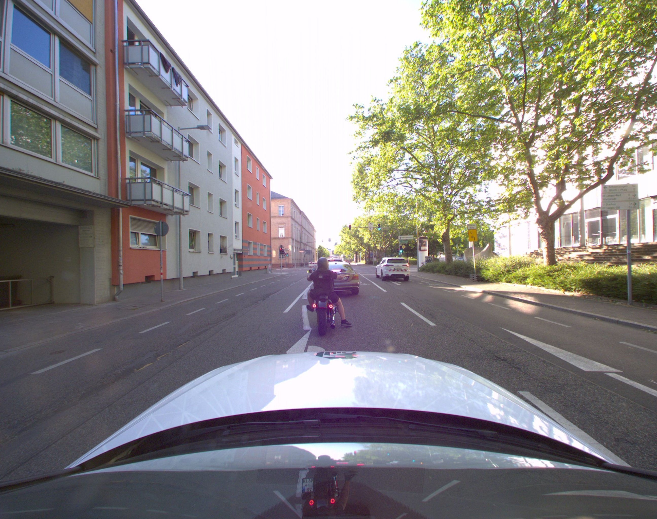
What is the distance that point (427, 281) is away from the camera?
16466 millimetres

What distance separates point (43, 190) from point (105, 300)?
4118mm

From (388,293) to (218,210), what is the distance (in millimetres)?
13725

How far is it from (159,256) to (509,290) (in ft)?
53.1

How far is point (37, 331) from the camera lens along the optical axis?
231 inches

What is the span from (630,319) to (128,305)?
14.8 m

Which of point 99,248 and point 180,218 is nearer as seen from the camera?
point 99,248

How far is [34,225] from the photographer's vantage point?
29.8ft

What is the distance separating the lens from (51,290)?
9.08 meters

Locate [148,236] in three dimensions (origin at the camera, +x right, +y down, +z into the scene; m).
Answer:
(-9.19, -1.04, 12.21)

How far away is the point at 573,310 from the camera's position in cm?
705

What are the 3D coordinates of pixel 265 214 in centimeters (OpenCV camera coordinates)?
(-815, -525, 2979)

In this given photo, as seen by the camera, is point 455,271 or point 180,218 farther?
point 455,271

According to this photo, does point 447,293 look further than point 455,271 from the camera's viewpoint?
No

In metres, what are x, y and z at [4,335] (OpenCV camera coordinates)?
(-7.33, 1.70, 5.48)

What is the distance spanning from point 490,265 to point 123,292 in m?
18.0

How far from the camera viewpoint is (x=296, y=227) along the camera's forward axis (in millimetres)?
55928

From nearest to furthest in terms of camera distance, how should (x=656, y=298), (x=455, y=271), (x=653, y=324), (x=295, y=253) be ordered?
(x=653, y=324) → (x=656, y=298) → (x=455, y=271) → (x=295, y=253)

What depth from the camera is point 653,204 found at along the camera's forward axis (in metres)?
17.0

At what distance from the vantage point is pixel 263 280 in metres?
20.7

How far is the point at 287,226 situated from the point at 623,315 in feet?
152

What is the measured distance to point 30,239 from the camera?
9.10 metres

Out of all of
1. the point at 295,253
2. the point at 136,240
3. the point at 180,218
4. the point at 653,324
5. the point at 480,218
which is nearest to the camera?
the point at 653,324
